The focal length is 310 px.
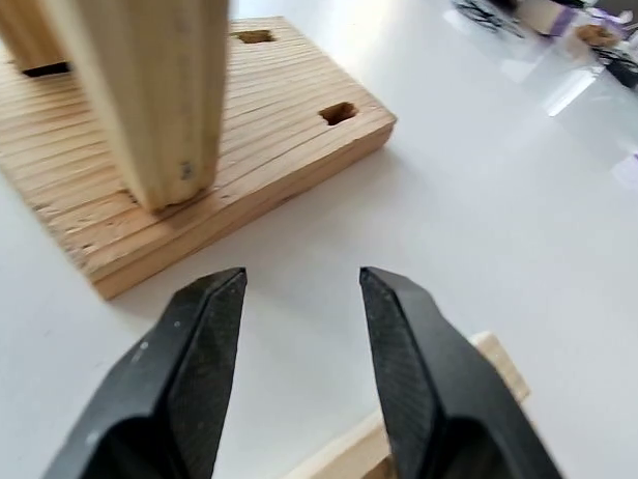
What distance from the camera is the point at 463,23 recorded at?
53.3cm

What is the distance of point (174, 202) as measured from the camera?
0.140m

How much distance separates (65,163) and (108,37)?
0.257 feet

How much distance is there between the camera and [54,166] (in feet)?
0.422

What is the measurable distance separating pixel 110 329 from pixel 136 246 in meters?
0.037

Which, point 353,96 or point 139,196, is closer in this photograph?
point 139,196

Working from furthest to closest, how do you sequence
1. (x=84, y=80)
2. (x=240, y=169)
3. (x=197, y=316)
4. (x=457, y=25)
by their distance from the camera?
1. (x=457, y=25)
2. (x=240, y=169)
3. (x=84, y=80)
4. (x=197, y=316)

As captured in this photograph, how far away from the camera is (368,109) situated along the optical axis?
24.0 centimetres

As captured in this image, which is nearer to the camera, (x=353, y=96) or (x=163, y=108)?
(x=163, y=108)

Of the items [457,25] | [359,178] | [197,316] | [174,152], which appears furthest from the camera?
[457,25]

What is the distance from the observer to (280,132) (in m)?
0.190

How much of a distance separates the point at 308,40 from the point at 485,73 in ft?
1.003

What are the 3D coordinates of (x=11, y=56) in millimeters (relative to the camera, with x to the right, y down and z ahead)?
(-146, -87, 148)

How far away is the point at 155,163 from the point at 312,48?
0.195 m

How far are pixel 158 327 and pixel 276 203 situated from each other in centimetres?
12.5

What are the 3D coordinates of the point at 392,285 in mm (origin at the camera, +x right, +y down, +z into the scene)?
(19, 12, 80)

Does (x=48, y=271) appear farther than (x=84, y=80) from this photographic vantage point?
Yes

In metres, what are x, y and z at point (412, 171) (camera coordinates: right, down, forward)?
(0.077, -0.055, 0.262)

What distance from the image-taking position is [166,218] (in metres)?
0.135

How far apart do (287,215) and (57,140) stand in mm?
111

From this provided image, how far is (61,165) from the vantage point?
130mm

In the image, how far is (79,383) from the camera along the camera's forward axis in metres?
0.113

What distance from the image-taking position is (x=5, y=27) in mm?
137
